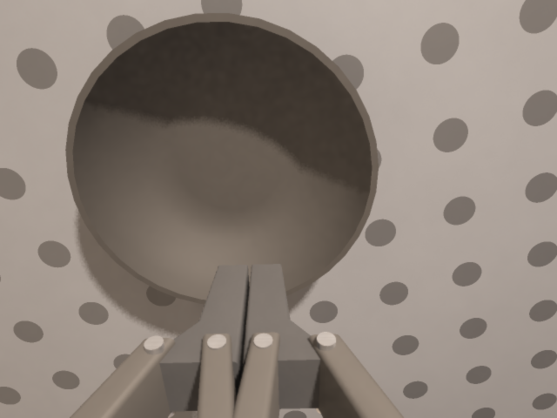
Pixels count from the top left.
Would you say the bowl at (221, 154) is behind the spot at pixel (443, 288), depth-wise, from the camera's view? No
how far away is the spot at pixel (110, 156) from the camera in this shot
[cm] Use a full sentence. The spot at pixel (110, 156) has a depth from the camera of 18.9 centimetres.
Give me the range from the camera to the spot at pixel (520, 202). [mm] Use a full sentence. The camera sees the spot at pixel (520, 202) at a depth of 228 millimetres.
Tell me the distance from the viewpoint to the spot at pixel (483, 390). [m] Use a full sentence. In camera coordinates, the spot at pixel (483, 390) has a depth of 0.296 metres.
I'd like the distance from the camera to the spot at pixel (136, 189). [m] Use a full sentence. The spot at pixel (136, 189) appears at a camera distance of 0.203 metres.
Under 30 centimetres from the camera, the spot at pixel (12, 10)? Yes
